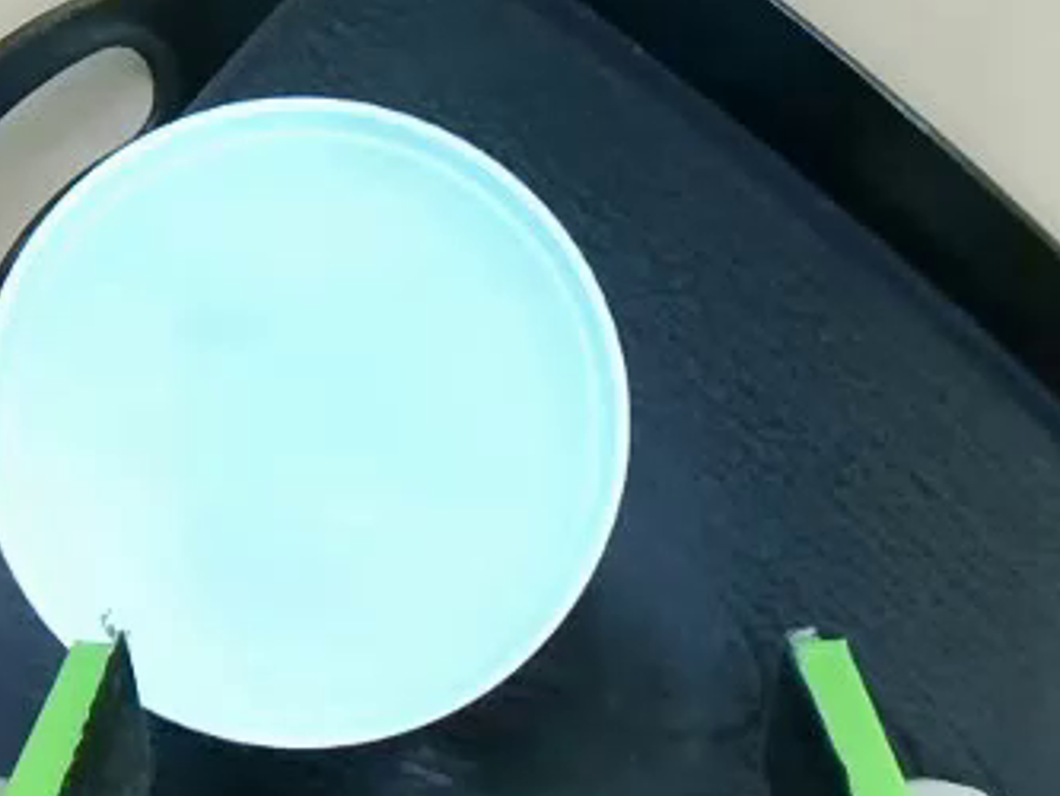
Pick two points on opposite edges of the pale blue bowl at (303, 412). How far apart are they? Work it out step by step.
True span ~ 11.2 cm
Edges: (42, 224), (564, 616)
Apparent span = sqrt((564 - 42)**2 + (616 - 224)**2) = 653 px
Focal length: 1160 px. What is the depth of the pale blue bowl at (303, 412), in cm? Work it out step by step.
Depth = focal length * true span / apparent span = 1160 * 11.2 / 653 = 19.9 cm
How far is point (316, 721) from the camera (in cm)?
18.2
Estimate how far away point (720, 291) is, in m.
0.266
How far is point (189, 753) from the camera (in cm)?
23.1
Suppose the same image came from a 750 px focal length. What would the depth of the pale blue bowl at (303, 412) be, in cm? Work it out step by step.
Depth = focal length * true span / apparent span = 750 * 11.2 / 653 = 12.9 cm
